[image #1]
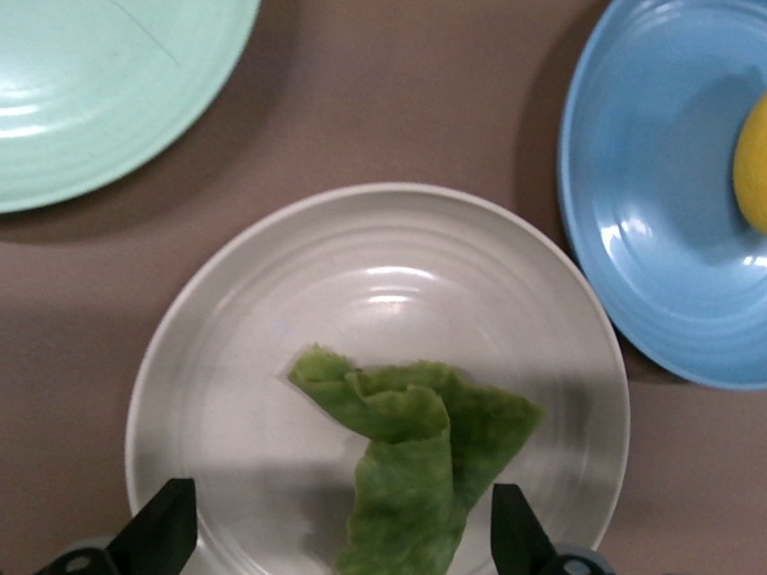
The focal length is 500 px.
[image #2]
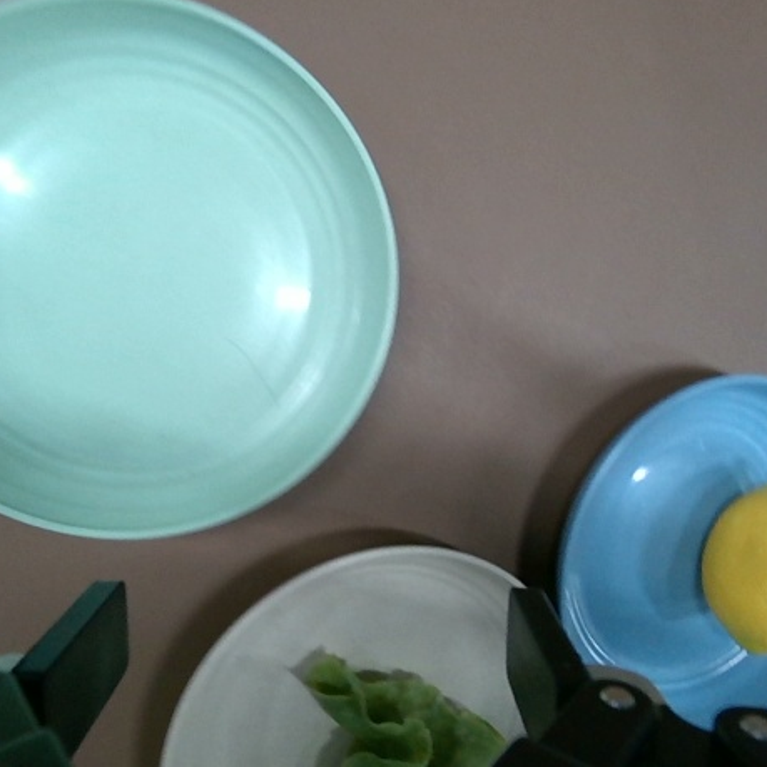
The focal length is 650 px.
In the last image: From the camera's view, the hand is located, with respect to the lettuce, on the left.
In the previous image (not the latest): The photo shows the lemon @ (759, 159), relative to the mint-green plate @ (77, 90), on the right.
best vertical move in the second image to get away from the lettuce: up
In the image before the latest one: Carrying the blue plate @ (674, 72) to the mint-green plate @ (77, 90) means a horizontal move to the left in the frame.
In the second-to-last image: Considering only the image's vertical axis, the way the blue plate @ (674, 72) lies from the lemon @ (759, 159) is up.
